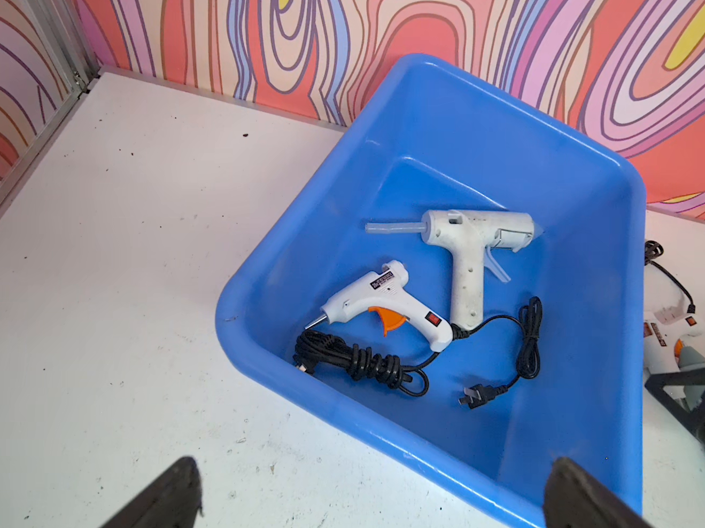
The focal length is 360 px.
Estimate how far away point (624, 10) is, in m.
0.413
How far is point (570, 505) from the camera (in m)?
0.085
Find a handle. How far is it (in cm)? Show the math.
Location: (467, 261)
Opposite edges: (467, 248), (467, 329)
Span in the image = 329 - 248 = 81 px
Real span ≈ 9.3 cm
Distance = focal length × real span / span in the image = 360 × 9.3 / 81 = 41.3 cm
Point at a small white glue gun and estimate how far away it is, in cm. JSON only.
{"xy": [378, 292], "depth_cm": 37.5}
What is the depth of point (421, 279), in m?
0.426
